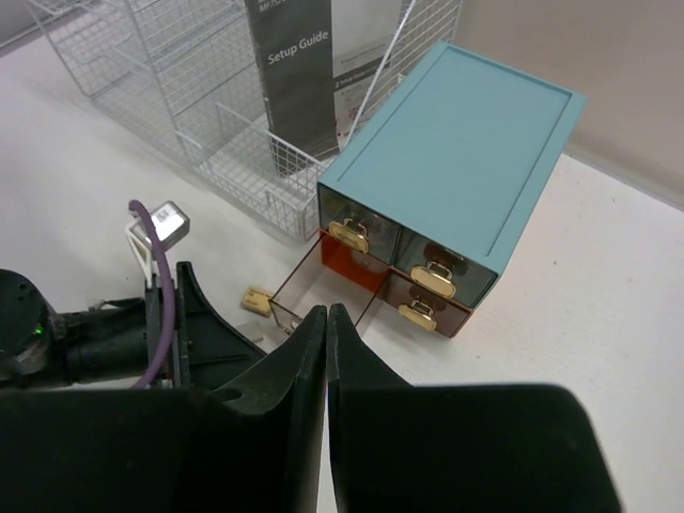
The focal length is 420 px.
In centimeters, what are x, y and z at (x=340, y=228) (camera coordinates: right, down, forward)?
(-0.3, -2.6, 35.7)

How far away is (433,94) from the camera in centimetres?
40.4

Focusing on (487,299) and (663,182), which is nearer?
(487,299)

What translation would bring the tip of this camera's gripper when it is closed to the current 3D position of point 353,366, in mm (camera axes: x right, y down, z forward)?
(7, 3, -59)

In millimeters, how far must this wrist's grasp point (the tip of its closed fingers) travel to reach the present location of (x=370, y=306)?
303

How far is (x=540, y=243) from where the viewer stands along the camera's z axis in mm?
498

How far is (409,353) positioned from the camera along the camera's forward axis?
1.400ft

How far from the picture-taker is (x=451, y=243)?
32.0 cm

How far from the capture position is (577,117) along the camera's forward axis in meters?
0.39

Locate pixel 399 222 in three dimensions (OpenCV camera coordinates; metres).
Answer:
(0.043, -0.028, 0.328)

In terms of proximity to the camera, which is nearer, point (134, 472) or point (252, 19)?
point (134, 472)

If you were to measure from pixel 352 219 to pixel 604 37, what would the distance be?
1.240 ft

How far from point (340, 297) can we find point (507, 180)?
0.20m

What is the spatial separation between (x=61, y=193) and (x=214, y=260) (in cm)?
22.2

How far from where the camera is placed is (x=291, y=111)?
0.46m

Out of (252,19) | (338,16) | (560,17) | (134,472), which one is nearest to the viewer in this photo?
(134,472)

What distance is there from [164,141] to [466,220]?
427 mm

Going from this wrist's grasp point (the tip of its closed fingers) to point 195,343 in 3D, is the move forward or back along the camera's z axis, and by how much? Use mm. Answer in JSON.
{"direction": "forward", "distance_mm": 161}

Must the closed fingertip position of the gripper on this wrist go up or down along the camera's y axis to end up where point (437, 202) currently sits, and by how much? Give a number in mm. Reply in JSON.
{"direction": "up", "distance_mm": 65}

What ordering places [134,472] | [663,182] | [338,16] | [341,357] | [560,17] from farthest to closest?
[663,182] → [560,17] → [338,16] → [341,357] → [134,472]

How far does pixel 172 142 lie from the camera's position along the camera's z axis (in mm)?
561

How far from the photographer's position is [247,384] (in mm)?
81

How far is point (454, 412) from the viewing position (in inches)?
1.28

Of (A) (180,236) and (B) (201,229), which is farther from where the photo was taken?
(B) (201,229)

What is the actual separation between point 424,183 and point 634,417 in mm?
306

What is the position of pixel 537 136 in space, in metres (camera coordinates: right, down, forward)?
(0.175, -0.112, 0.380)

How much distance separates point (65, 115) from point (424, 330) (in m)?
0.56
